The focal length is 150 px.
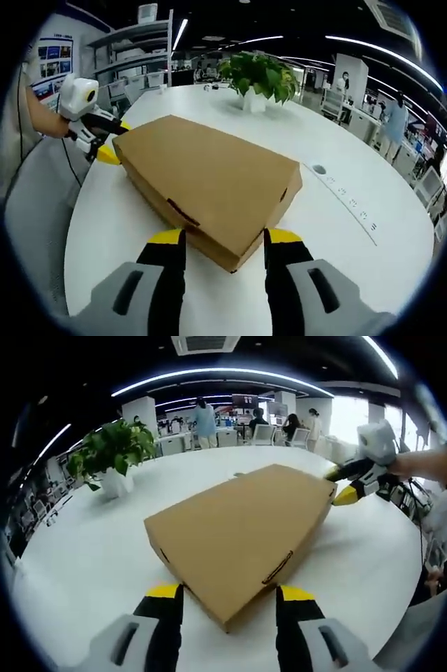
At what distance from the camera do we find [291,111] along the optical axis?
2.407 ft

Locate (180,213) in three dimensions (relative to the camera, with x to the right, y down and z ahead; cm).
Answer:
(-3.6, 3.9, 11.4)

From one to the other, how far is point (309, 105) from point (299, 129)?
14.925 ft

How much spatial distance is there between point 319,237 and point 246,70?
597 millimetres

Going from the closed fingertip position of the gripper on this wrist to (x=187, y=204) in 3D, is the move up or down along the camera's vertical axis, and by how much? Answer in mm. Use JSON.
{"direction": "up", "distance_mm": 23}

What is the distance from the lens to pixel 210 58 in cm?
531.0

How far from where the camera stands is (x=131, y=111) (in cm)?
70.5

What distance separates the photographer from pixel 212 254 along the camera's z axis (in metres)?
0.114

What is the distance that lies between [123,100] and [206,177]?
2.497 metres

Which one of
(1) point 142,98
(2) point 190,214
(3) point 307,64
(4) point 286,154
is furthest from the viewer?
(3) point 307,64

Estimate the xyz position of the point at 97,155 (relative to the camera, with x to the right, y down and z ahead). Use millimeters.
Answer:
(-206, -16, 175)

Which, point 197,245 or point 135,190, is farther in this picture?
point 135,190

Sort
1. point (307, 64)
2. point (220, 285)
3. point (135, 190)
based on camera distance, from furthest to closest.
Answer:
point (307, 64), point (135, 190), point (220, 285)

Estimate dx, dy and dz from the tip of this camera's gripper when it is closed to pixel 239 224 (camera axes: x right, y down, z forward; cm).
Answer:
(0.0, -1.1, -2.3)

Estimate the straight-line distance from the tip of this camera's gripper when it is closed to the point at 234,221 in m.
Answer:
0.024

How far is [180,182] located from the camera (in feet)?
0.459

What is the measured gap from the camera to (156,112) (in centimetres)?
64.9

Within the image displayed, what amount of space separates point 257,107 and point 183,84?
7.524ft

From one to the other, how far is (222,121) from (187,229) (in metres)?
0.480

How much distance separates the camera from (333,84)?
3488 millimetres

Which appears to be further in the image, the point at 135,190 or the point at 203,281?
the point at 135,190

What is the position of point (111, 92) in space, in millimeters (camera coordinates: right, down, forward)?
(-1753, -1137, 1587)

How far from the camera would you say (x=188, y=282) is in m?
0.136

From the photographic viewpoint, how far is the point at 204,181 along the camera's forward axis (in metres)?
0.142

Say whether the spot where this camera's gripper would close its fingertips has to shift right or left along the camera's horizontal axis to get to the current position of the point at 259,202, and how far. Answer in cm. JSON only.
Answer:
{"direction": "right", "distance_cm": 1.9}

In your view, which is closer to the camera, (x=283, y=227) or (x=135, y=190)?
(x=283, y=227)

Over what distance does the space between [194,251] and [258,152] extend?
15.8cm
